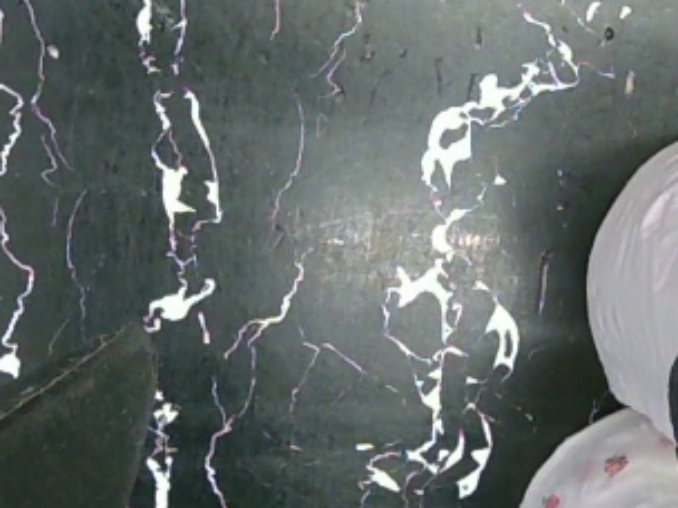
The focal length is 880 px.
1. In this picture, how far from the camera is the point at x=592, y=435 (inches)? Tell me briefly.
From the lens, the point at x=592, y=435 is about 12.8 in away.
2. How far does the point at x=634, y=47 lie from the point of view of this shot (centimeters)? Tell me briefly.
The point at x=634, y=47 lies at roughly 29.2 cm from the camera.
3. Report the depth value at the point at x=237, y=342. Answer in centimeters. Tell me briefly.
The point at x=237, y=342 appears at a camera distance of 30.5 cm.
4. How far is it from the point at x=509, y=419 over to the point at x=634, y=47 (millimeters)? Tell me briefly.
Measured in 3D, the distance from the point at x=509, y=419 to the point at x=634, y=47 is 143 mm.
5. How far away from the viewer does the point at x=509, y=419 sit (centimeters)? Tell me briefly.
The z-distance from the camera to the point at x=509, y=419 is 32.7 cm.
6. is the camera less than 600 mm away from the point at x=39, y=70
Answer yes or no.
Yes
